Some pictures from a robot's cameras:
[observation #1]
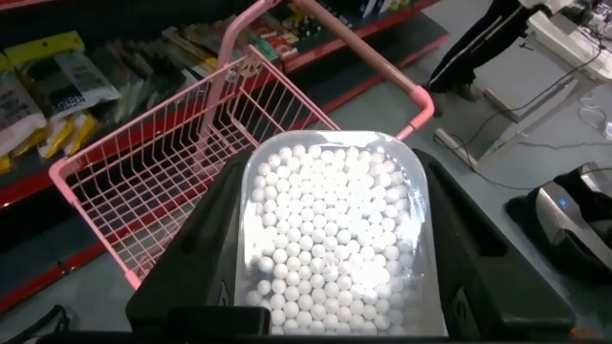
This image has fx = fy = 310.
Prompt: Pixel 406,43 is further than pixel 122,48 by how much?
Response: About 127 centimeters.

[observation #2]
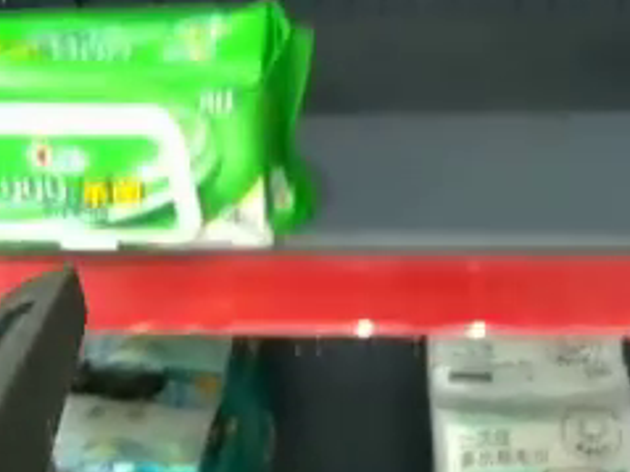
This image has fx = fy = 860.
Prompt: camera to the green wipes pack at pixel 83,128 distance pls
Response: About 39 centimeters.

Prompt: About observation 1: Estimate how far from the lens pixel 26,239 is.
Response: About 100 centimeters.

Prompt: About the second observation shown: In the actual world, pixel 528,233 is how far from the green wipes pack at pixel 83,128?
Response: About 21 centimeters.

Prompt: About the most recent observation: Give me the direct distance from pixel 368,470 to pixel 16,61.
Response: About 56 centimeters.

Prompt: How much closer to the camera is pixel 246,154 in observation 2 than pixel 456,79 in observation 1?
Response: 167 centimeters.

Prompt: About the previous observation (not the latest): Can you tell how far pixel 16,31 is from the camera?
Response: About 74 centimeters.

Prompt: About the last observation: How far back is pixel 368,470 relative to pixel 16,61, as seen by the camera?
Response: About 44 centimeters.

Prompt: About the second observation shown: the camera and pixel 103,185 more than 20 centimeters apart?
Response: Yes.

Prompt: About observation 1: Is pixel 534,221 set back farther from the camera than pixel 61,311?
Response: Yes.

